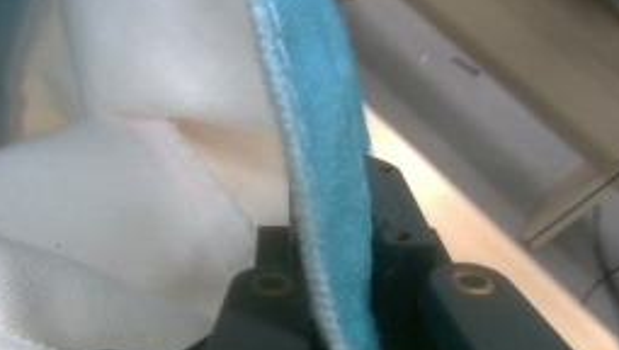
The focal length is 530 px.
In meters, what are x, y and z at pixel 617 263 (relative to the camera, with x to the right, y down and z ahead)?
(1.093, 0.315, 1.917)

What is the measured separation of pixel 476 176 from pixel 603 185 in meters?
0.460

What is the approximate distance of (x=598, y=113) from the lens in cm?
149.9

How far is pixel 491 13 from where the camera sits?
5.109 ft

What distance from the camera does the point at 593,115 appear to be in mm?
1510

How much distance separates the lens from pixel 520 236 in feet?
5.979

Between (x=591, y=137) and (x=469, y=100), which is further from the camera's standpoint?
(x=469, y=100)

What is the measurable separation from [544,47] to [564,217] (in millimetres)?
528

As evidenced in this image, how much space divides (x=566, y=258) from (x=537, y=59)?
71.0cm

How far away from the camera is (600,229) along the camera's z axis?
200.8 centimetres

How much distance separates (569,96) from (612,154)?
20.5 centimetres

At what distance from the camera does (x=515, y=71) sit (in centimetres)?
158.8

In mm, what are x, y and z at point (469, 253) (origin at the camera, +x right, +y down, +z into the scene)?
(137, 68, 461)

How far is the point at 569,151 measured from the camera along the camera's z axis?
7.933 ft

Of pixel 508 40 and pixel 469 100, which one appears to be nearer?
pixel 508 40

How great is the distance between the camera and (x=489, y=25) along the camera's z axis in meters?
1.579

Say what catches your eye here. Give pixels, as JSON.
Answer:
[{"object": "blue-edged hem", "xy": [319, 173]}]
